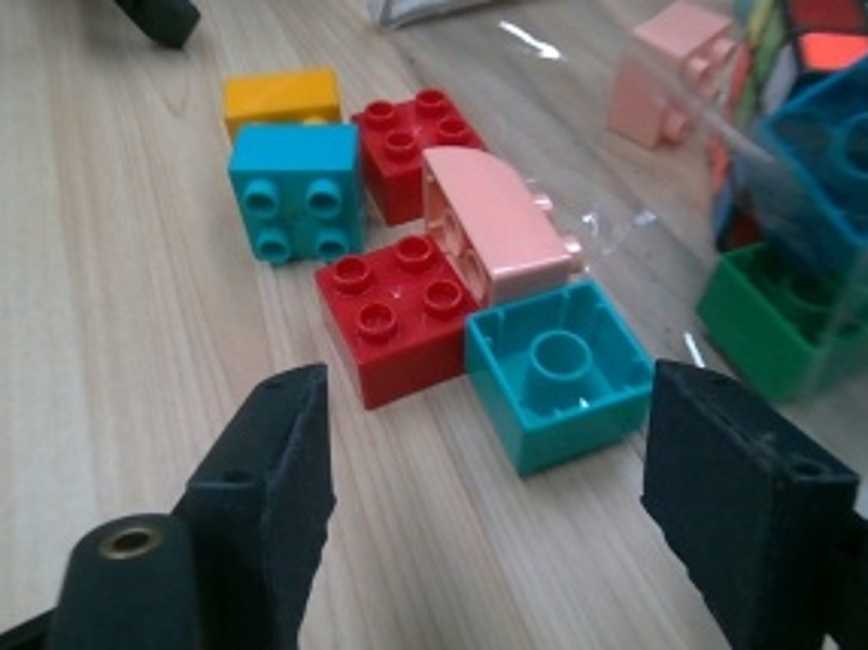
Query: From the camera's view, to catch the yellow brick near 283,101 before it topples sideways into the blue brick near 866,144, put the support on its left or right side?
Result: Right
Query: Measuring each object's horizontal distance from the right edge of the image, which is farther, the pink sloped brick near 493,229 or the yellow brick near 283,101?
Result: The yellow brick
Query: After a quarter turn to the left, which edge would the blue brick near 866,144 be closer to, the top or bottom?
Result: Top
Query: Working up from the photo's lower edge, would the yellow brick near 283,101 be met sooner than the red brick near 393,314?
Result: No
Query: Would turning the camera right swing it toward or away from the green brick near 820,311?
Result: Toward
